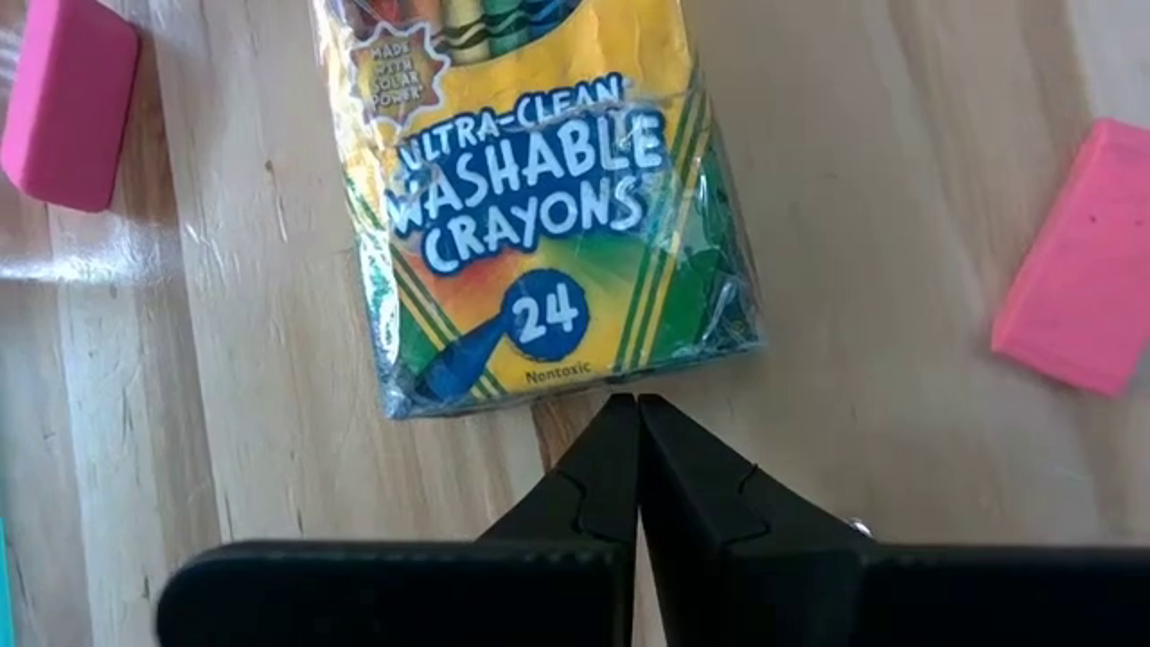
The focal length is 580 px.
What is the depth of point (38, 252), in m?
0.166
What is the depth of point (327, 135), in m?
0.148
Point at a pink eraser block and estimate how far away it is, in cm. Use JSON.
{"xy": [61, 144], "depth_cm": 14.8}
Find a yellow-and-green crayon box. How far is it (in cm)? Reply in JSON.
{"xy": [557, 261], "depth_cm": 10.2}
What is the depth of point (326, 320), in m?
0.144
